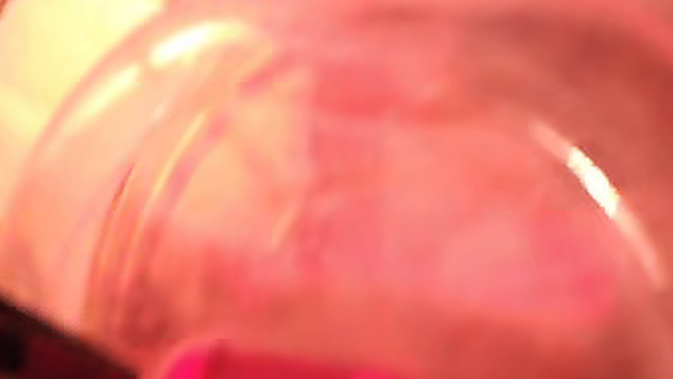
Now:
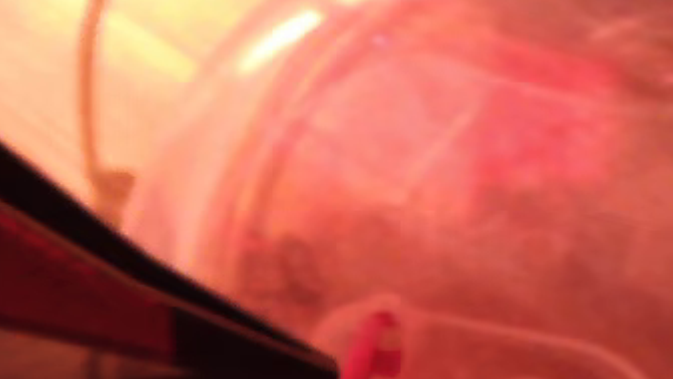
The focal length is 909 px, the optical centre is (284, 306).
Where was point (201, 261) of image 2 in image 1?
[66, 314]
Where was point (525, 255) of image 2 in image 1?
[352, 287]
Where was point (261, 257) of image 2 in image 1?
[120, 306]
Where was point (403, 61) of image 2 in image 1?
[239, 109]
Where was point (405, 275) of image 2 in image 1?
[248, 315]
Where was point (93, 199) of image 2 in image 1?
out of view
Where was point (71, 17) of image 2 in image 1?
out of view
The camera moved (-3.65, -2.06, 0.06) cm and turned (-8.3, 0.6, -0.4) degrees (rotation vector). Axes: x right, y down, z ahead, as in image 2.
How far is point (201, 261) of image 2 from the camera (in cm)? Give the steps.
Match in image 1: (66, 314)
Lens distortion: small
Without the rotation = (66, 314) rotated by (8.3, -0.6, 0.4) degrees = (54, 180)
Shift in x = 54 - 201 = -147 px
Pixels from centre = 54 - 284 = -230 px
Depth = (focal length * move right - pixels from centre * move ahead) / shift = (909 * (-3.65) - (-230) * 0.06) / (-147) = (-3317.85 - (-13.8)) / (-147) = -3304.05 / (-147) = 22.5 cm
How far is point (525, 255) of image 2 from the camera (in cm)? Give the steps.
Match in image 1: (352, 287)
Lens distortion: small
Without the rotation = (352, 287) rotated by (8.3, -0.6, 0.4) degrees = (344, 154)
Shift in x = 344 - 525 = -181 px
Pixels from centre = 344 - 284 = 60 px
Depth = (focal length * move right - pixels from centre * move ahead) / shift = (909 * (-3.65) - 60 * 0.06) / (-181) = (-3317.85 - 3.6) / (-181) = -3321.45 / (-181) = 18.4 cm
